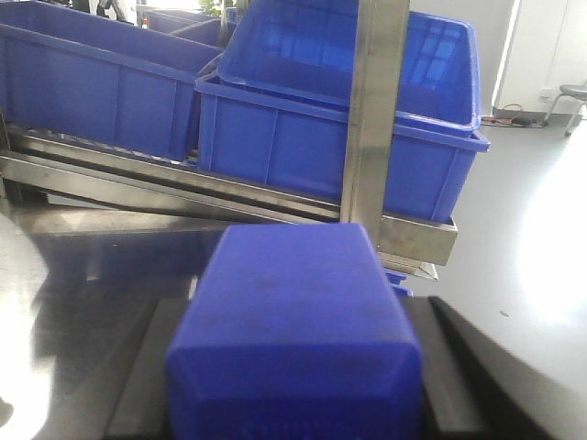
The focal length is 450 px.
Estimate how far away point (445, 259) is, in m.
0.742
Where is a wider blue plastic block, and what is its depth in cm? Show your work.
Pixel: (294, 346)
Opposite edges: (177, 331), (412, 331)
Size in pixels = 412 − 177 = 235 px
Actual size ≈ 3.9 cm
Distance = focal length × actual size ÷ size in pixels = 450 × 3.9 ÷ 235 = 7.5 cm
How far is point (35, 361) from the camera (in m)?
0.428
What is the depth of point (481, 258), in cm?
204.7
